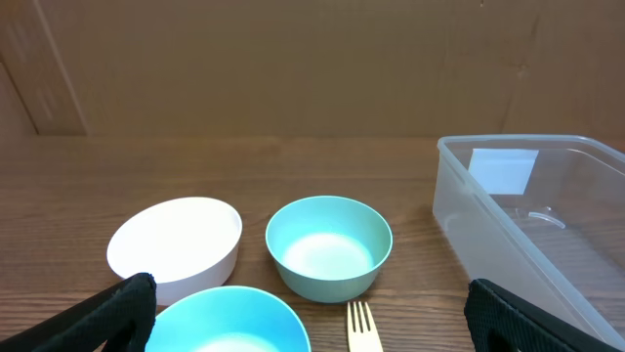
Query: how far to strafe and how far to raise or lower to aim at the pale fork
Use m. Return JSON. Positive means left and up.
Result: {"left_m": -0.041, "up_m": -0.156}
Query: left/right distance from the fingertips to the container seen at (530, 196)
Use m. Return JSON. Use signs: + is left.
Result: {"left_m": -0.278}
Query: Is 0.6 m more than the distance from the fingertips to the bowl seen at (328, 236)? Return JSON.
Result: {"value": true}
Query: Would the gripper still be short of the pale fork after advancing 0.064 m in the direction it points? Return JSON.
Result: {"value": true}
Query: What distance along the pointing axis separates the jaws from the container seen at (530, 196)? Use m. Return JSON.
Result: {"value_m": 0.281}
